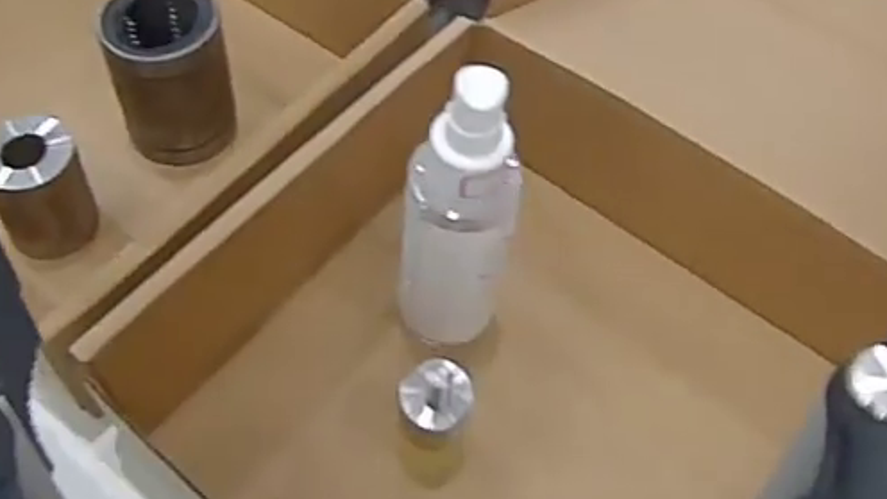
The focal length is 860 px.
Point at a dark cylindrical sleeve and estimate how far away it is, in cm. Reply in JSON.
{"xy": [161, 72], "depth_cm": 35.1}
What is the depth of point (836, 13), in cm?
48.5
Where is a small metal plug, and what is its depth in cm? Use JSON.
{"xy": [435, 403], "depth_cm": 28.7}
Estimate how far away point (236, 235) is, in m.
0.305
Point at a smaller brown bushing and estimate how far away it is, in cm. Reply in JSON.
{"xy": [33, 186], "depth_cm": 32.9}
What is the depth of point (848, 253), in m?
0.320
